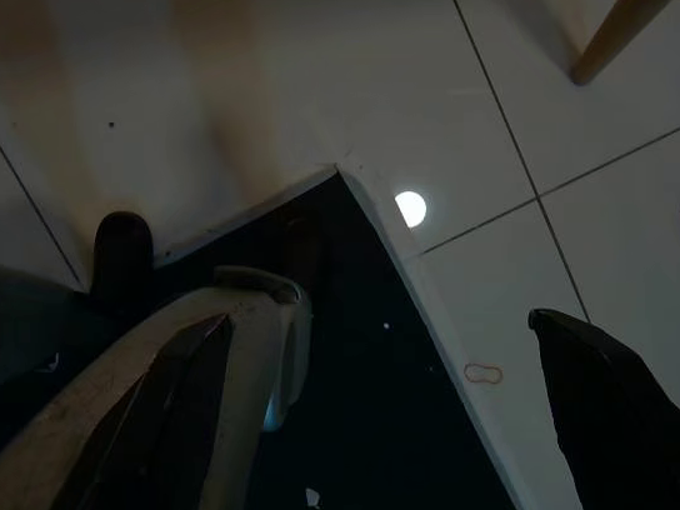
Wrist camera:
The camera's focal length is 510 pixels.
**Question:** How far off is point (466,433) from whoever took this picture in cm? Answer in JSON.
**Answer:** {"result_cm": 64.8}

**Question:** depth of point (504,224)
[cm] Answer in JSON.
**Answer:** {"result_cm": 62.5}

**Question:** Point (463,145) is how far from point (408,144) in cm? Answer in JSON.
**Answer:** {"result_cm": 6.8}

